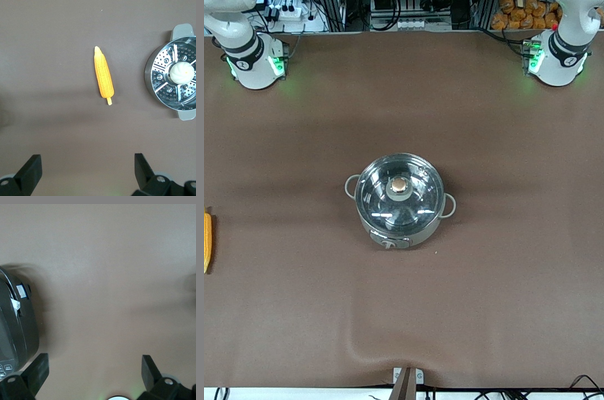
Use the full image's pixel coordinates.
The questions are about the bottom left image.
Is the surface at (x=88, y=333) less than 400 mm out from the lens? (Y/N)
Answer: N
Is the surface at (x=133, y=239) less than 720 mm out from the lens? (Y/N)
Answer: Y
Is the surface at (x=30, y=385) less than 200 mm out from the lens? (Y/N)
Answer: Y
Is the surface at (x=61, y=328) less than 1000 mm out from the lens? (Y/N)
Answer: Y
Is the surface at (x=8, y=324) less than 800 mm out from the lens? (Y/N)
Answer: Y
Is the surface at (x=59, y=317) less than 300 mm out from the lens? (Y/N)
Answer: N
